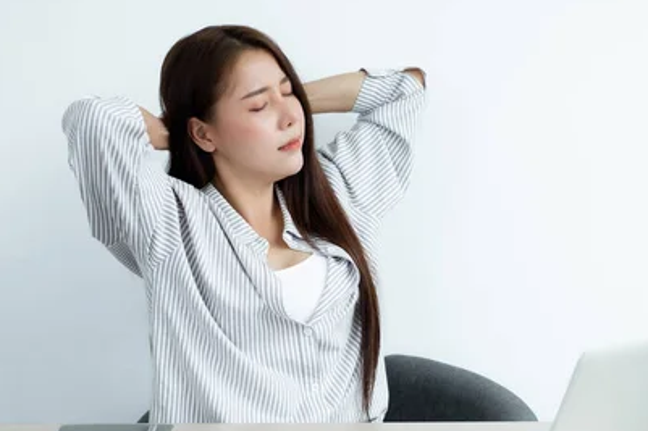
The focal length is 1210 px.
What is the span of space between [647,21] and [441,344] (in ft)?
2.80

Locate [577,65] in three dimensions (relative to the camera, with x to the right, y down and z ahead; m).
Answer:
(0.56, -0.33, 2.68)

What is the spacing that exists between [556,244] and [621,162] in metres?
0.23

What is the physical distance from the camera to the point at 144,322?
8.96 ft

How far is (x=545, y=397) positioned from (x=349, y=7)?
99 cm

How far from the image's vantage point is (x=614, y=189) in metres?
2.71

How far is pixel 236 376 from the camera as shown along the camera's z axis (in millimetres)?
2200

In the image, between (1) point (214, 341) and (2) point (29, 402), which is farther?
(2) point (29, 402)

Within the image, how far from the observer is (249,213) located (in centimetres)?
235

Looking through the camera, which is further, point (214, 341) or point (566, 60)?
point (566, 60)

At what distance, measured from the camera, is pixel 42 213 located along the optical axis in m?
2.68

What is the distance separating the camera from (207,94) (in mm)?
2310

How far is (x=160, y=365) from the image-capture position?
2.20 meters

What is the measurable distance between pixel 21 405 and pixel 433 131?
3.66ft

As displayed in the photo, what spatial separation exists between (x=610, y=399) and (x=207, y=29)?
3.93 ft

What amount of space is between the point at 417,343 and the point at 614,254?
490 mm

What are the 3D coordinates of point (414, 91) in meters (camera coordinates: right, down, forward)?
(0.19, -0.26, 2.55)

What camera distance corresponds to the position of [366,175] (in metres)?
2.51

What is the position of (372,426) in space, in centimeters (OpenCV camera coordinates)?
(7, 33, 185)

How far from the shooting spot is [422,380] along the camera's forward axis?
8.08 feet

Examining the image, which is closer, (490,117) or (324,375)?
(324,375)
